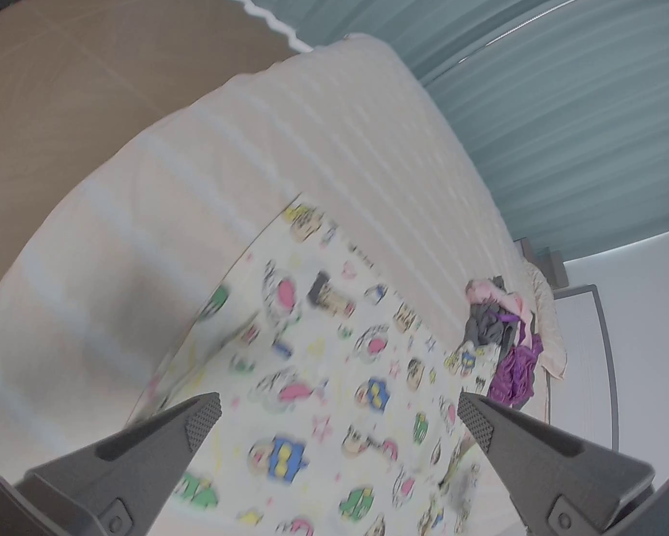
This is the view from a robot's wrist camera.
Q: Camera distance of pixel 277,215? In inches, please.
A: ~10.5 inches
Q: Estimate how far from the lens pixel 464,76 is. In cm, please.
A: ~101.3 centimeters
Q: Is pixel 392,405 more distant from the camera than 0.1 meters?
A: yes
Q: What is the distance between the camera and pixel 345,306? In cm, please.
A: ~29.0 centimeters
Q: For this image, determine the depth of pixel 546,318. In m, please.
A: ~1.181 meters
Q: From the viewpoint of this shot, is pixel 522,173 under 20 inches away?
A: no
